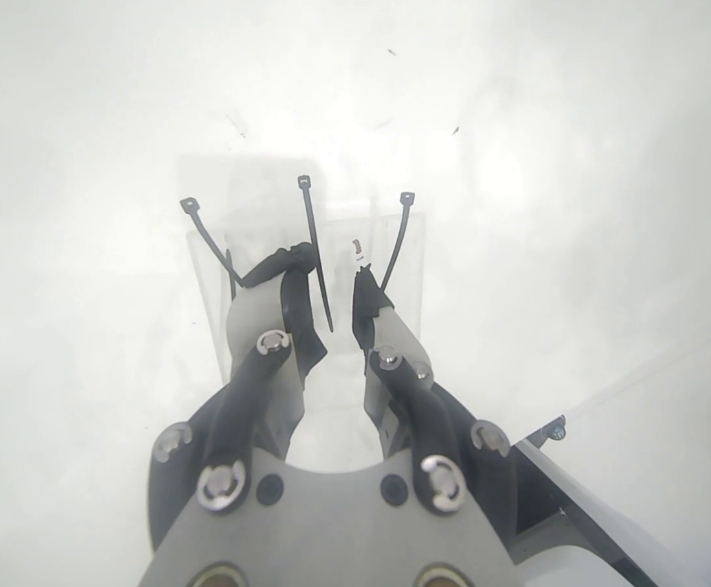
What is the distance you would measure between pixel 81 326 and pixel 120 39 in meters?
0.139

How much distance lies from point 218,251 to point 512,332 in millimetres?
194

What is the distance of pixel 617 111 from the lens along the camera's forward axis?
16.3cm

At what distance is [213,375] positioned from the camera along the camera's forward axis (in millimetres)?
174

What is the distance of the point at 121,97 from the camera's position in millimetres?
118

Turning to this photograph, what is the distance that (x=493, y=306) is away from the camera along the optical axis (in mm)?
194

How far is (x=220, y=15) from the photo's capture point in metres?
0.115

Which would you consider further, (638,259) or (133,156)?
(638,259)

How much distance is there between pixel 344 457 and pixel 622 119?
0.896ft

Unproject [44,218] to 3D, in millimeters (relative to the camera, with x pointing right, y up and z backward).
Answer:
(-149, 36, -128)

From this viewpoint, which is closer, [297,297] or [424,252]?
[297,297]

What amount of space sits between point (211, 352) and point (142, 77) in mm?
139

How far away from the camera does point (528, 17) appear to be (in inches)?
5.47

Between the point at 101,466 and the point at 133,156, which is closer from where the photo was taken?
the point at 133,156

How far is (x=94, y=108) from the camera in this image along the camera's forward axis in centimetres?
11.7

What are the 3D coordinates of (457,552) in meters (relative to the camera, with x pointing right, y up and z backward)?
(0.017, -0.044, -0.052)

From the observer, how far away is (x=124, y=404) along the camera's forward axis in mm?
169

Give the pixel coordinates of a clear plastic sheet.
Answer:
(206,313)
